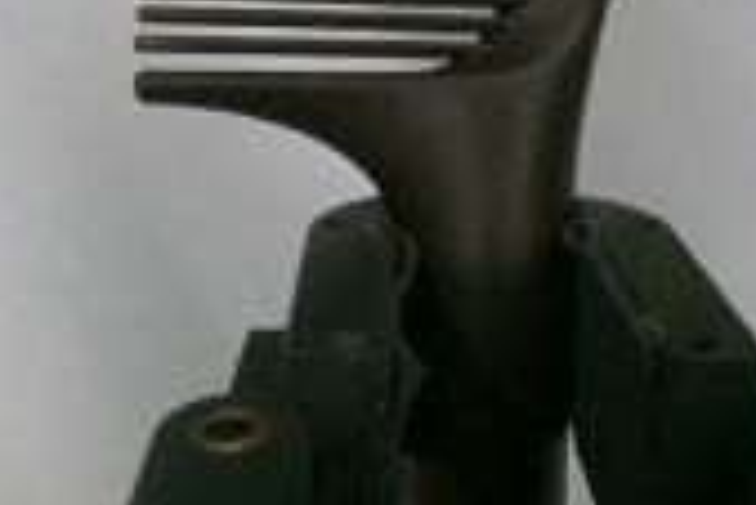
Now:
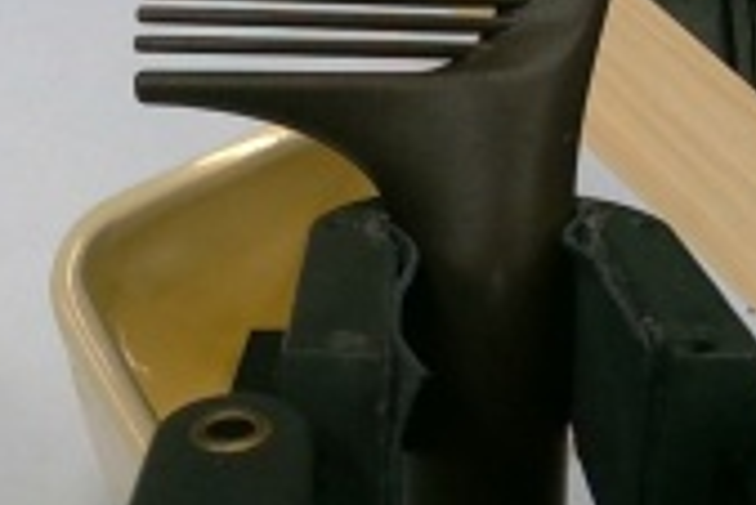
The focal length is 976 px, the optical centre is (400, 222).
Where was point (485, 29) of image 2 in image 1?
moved
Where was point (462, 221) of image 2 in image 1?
moved
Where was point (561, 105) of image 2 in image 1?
on the gripper
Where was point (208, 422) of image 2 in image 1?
on the gripper
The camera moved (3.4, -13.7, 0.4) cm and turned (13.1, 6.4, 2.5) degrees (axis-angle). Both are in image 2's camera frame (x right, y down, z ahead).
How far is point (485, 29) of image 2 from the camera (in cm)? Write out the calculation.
Same point in image 1: it moved, so can't triangulate
Depth by eye ≈ 9.9 cm
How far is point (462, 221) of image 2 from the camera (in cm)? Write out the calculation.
Same point in image 1: it moved, so can't triangulate
Depth by eye ≈ 9.6 cm
